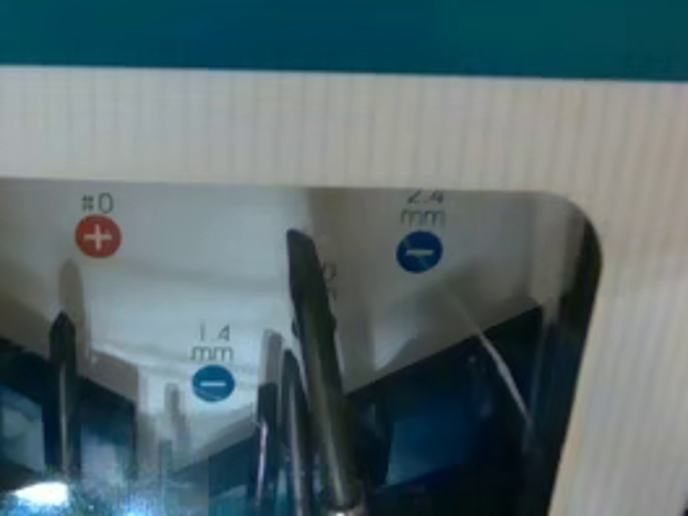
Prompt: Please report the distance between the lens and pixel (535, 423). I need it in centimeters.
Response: 7.1 centimeters

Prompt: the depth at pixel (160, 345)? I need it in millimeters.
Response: 78 millimeters

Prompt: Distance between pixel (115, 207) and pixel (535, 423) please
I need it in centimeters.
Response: 3.9 centimeters

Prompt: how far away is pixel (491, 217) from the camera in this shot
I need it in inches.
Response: 3.1 inches

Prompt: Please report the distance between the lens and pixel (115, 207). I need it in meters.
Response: 0.072 meters

